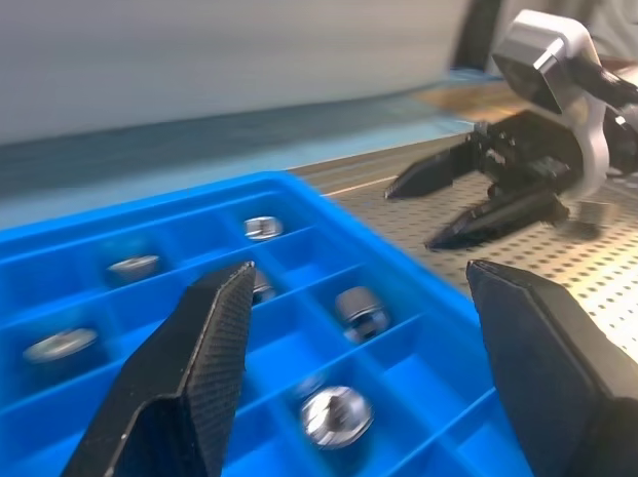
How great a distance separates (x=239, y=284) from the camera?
9.1 cm

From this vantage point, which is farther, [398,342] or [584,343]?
[398,342]

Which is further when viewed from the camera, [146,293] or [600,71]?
[146,293]

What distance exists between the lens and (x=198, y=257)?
0.322 meters

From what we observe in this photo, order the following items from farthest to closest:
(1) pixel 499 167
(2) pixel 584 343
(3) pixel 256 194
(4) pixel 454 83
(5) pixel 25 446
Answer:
(4) pixel 454 83, (3) pixel 256 194, (1) pixel 499 167, (5) pixel 25 446, (2) pixel 584 343

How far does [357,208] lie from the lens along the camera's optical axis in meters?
0.420

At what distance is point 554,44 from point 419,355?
7.12 inches

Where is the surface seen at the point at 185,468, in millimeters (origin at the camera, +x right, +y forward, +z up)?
(-21, 64, -37)

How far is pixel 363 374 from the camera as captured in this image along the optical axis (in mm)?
212

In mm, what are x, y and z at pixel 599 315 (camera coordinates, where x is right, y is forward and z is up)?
(209, 298, -58)

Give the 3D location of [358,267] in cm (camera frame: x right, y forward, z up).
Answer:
(2.6, 27.5, -2.0)

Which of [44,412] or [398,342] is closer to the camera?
[44,412]

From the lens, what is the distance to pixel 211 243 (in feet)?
1.074

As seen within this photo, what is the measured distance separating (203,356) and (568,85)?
0.223 meters

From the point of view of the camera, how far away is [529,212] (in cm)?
24.1

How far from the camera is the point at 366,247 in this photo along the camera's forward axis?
271 mm

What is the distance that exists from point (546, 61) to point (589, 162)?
0.070m

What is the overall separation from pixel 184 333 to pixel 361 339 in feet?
0.622

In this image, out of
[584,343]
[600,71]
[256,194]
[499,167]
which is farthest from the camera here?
[256,194]

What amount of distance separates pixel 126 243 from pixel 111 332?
8.1 centimetres

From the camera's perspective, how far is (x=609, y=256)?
0.368m

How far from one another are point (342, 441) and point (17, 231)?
0.238 metres

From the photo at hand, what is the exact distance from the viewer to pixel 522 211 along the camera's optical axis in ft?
0.786
